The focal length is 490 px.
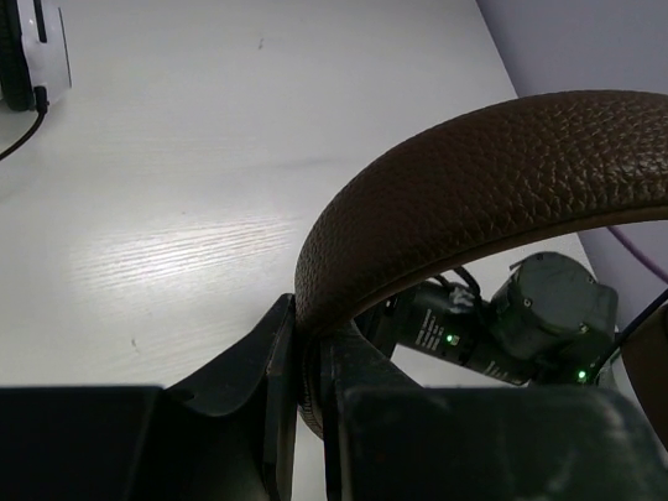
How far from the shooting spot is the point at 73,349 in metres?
0.396

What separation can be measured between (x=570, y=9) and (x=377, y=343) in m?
0.650

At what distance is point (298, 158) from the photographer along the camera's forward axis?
0.563 metres

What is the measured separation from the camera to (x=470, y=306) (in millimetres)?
369

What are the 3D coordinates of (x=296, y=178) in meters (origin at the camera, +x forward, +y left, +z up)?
(0.553, 0.043, 0.082)

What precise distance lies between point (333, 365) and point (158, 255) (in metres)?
0.399

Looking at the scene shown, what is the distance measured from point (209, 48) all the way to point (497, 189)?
544mm

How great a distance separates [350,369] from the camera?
0.286ft

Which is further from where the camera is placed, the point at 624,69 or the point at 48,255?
the point at 624,69

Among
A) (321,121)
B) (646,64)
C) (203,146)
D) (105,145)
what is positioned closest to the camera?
(105,145)

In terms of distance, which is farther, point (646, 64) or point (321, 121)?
point (646, 64)

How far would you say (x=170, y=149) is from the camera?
49.2 cm

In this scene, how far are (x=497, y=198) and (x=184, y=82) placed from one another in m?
0.509

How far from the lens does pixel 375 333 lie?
36.7cm

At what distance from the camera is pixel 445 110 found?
0.714 meters

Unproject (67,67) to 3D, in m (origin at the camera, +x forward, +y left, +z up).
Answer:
(0.401, 0.224, 0.154)

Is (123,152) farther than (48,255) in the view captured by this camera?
Yes

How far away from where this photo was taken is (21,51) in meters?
0.367

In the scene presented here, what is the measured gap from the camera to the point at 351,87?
0.640 meters

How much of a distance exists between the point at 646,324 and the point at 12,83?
17.69 inches

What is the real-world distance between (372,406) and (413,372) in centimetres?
53.2

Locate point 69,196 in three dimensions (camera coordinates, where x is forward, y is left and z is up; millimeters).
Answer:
(433, 239, 49)

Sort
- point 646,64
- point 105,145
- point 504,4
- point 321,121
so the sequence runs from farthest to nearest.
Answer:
point 504,4 > point 646,64 > point 321,121 > point 105,145
